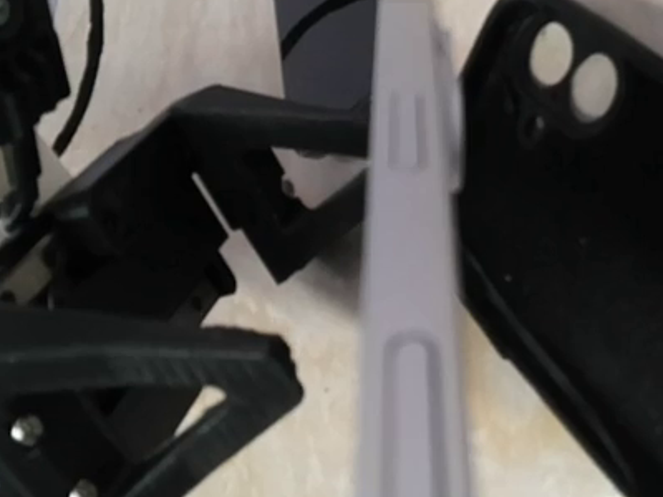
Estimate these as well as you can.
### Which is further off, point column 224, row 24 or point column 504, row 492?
point column 224, row 24

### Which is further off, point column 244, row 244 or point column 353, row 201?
point column 244, row 244

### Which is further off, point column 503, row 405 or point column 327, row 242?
point column 327, row 242

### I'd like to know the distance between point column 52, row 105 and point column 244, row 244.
5.3 inches

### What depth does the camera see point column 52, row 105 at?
8.6 inches

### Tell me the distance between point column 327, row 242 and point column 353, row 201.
0.7 inches

